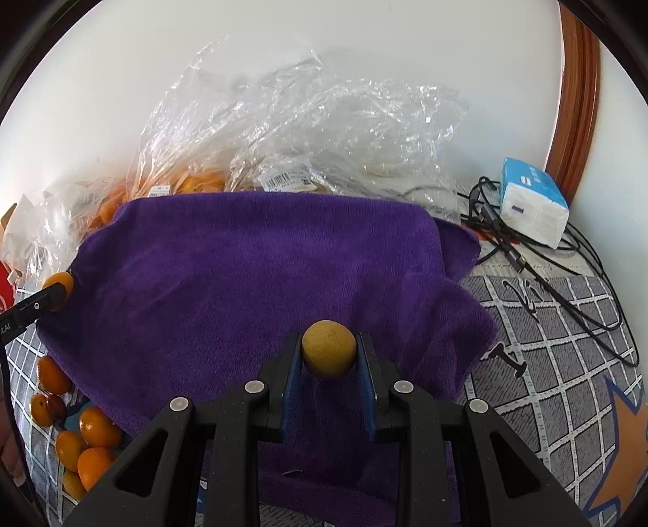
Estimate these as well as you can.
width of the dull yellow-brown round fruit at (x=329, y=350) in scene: 2.4 cm
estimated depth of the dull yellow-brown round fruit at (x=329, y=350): 10.2 cm
